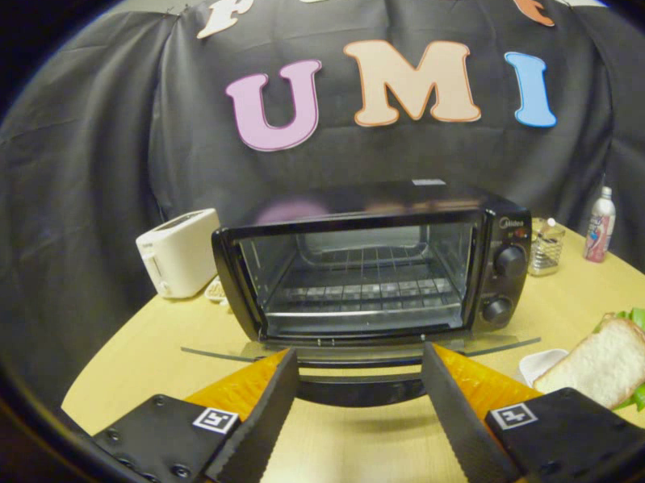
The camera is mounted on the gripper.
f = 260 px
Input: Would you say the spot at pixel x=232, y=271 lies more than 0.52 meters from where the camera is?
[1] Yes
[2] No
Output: 2
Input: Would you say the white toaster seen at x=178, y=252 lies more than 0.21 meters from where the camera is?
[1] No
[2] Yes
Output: 2
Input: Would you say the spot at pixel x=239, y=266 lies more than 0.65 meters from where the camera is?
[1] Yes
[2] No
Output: 2
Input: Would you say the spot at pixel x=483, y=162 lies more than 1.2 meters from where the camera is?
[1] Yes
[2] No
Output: 2
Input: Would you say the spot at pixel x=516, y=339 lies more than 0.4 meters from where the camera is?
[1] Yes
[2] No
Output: 2
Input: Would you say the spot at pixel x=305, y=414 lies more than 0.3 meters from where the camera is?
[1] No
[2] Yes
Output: 1
